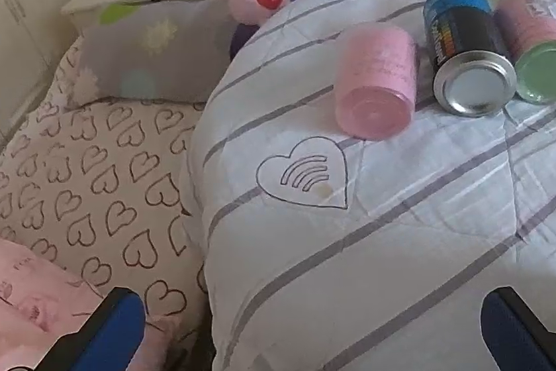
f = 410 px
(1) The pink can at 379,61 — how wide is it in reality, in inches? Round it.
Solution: 2 inches.
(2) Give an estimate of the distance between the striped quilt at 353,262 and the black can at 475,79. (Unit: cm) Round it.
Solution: 15 centimetres.
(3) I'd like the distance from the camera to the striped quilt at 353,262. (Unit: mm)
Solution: 235 millimetres.
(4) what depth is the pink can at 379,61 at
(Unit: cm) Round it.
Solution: 27 centimetres.
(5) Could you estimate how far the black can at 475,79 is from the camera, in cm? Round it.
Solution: 27 centimetres.
